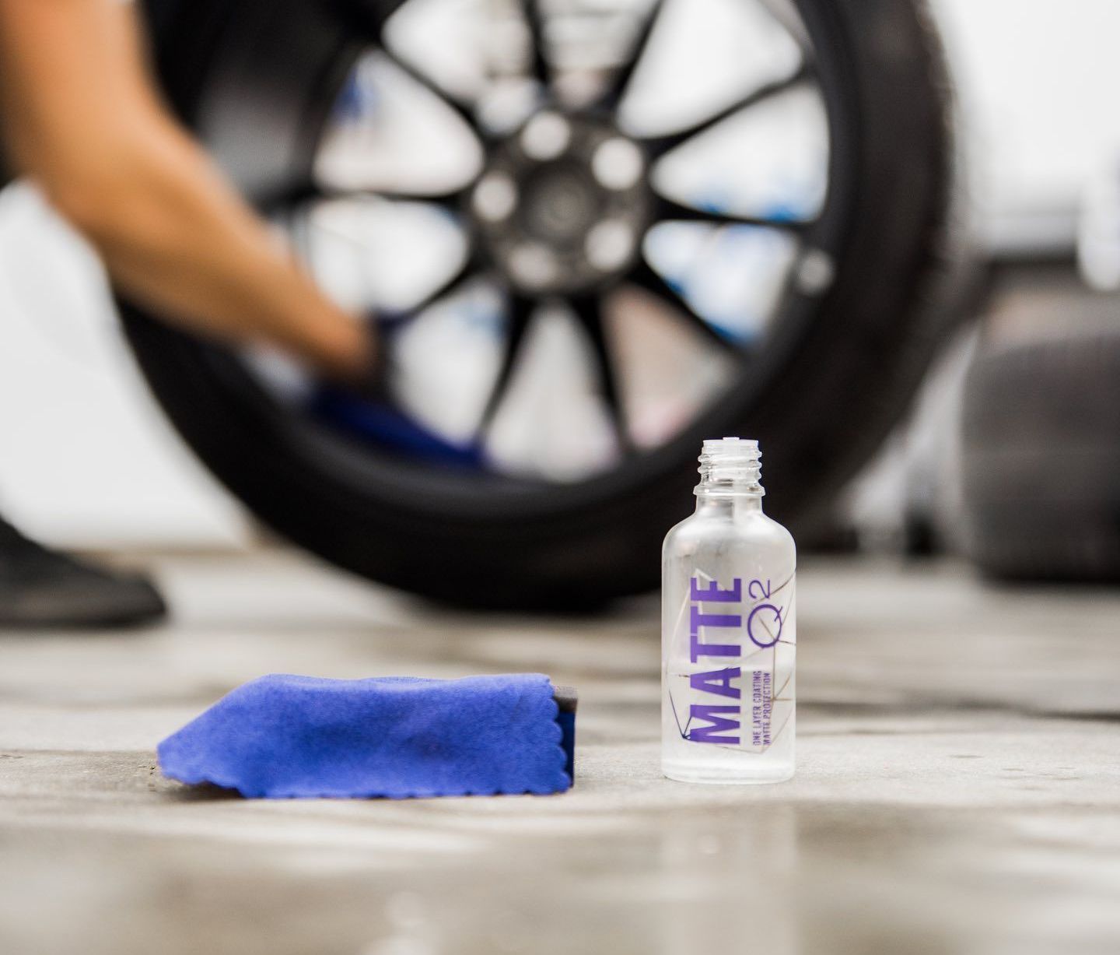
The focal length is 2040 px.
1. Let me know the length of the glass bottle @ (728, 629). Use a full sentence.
The overall length of the glass bottle @ (728, 629) works out to 9.3 cm.
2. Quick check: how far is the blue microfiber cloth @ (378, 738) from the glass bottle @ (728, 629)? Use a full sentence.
A straight line from the blue microfiber cloth @ (378, 738) to the glass bottle @ (728, 629) would be 9.8 cm long.
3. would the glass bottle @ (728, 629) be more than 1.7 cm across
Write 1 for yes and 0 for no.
1
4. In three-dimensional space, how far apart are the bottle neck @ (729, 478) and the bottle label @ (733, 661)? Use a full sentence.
Measured point to point, the bottle neck @ (729, 478) and the bottle label @ (733, 661) are 5.3 cm apart.
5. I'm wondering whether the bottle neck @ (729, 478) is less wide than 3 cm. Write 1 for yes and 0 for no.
1
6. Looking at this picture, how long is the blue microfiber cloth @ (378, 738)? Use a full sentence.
The length of the blue microfiber cloth @ (378, 738) is about 10.9 cm.
